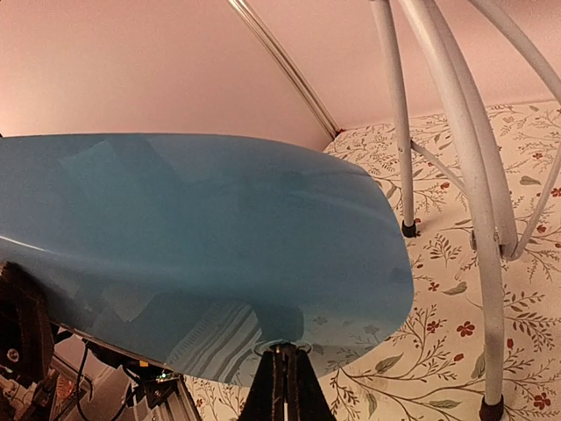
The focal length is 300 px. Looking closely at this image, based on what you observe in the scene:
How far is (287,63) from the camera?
31.77 inches

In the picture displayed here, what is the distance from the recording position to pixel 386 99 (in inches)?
26.62

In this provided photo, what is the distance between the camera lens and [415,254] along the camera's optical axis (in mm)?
344

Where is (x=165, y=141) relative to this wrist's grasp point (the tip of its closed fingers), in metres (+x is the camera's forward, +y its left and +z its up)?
(0.005, 0.043, 0.076)

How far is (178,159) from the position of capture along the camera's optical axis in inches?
3.71

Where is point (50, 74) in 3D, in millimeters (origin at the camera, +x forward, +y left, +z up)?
(515, 553, 318)

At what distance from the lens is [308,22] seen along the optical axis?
25.65 inches

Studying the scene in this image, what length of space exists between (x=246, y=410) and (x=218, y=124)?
0.76m

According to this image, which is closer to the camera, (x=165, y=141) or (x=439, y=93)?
(x=165, y=141)

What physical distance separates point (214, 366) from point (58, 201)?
7.8cm

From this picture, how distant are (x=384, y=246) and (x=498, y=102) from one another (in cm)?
57.3

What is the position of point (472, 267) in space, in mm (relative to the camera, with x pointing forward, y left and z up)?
(274, -205, -64)

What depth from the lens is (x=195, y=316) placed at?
3.07 inches

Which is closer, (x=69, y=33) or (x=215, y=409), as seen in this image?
(x=215, y=409)

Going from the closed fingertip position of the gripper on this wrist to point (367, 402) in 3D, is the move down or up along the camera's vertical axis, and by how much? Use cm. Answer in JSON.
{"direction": "down", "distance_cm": 13.3}

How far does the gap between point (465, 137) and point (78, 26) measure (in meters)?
0.83

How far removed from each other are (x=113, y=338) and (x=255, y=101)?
78.6cm

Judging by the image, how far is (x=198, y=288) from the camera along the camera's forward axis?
0.237ft

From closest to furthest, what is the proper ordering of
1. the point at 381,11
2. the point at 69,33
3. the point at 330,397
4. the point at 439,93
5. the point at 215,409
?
the point at 439,93
the point at 381,11
the point at 330,397
the point at 215,409
the point at 69,33

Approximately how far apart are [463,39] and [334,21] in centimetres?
30.3

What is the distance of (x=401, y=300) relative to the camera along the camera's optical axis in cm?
8.8

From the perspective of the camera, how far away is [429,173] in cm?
44.4

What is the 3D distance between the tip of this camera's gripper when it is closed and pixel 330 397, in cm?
22.8

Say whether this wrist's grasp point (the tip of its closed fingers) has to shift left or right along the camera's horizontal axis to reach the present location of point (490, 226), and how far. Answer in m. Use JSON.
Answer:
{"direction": "right", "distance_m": 0.105}

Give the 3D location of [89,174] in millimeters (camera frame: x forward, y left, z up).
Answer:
(84, 63, 11)

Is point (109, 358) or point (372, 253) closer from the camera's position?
point (372, 253)

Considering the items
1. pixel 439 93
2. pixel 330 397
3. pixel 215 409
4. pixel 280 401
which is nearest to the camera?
pixel 280 401
